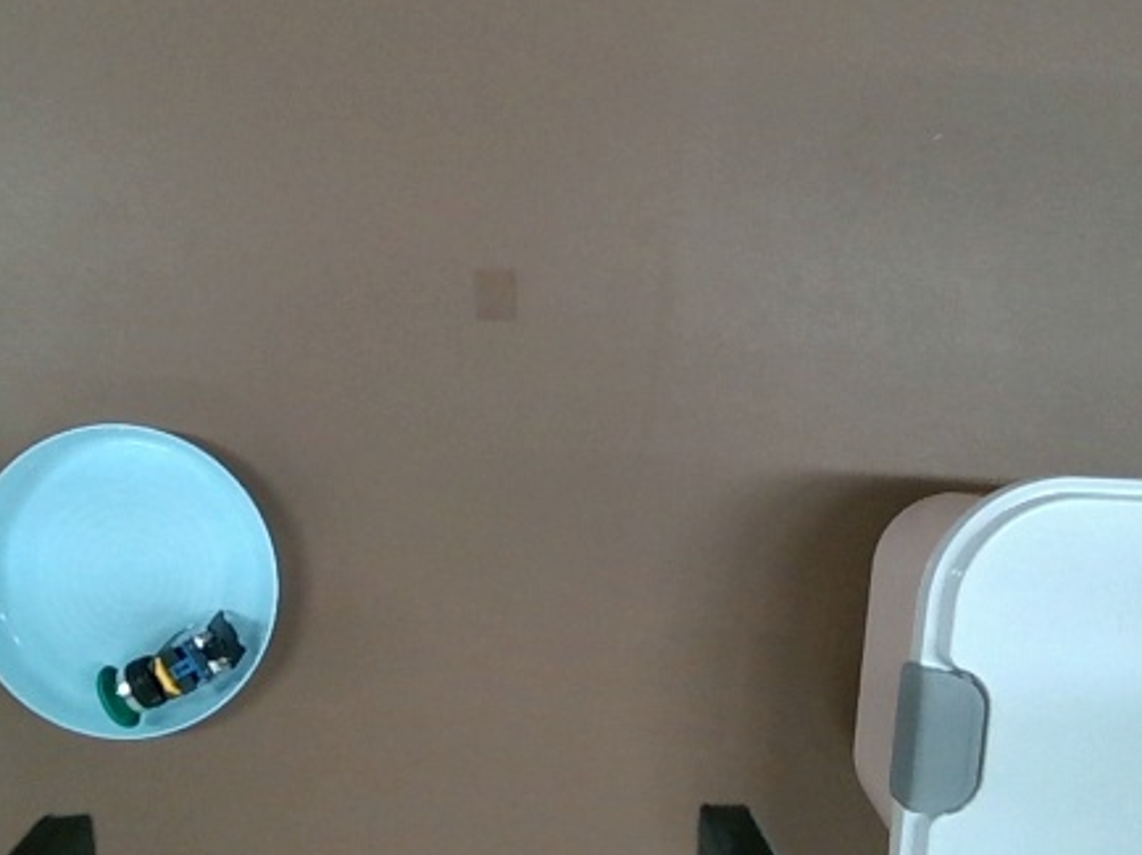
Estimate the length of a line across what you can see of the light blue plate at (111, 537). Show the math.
True size ≈ 18.1 cm
Edge pixels: (119, 427), (119, 737)
Apparent size = 737 - 427 = 310 px
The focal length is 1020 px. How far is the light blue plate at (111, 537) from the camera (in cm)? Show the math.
Depth = focal length · true size / apparent size = 1020 · 18.1 / 310 = 59.6 cm
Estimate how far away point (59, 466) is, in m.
0.60
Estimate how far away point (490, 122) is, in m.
0.58
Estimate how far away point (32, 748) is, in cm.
61.4
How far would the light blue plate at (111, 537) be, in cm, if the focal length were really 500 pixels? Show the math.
Depth = focal length · true size / apparent size = 500 · 18.1 / 310 = 29.2 cm
